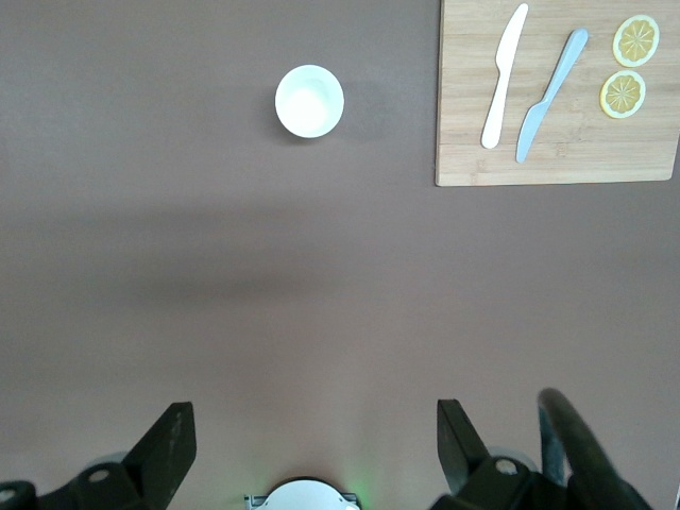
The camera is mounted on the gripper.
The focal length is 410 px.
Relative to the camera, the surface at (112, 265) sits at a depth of 57.2 centimetres.
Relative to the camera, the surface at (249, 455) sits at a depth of 66.2 centimetres.
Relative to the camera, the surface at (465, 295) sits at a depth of 60.7 centimetres.
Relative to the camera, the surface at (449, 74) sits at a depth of 51.4 centimetres.
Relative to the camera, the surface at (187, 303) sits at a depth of 59.1 centimetres.
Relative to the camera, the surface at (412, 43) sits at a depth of 51.7 centimetres.
